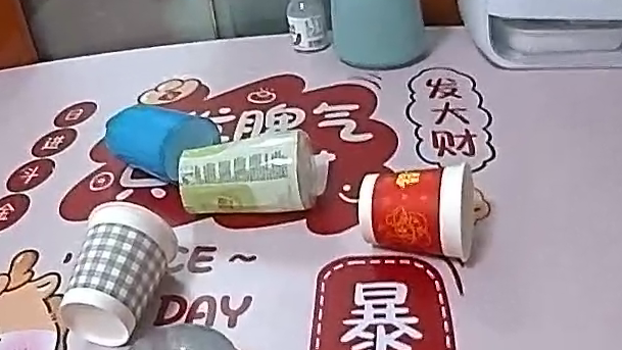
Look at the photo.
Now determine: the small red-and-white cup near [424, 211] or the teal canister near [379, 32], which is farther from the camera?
The teal canister.
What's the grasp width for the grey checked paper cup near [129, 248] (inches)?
Around 2.5 inches.
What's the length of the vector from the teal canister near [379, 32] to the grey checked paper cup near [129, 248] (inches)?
Around 16.9 inches.
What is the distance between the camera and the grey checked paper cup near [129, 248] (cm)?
Around 43.9 centimetres.
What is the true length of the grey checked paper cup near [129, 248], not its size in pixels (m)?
Around 0.103 metres.
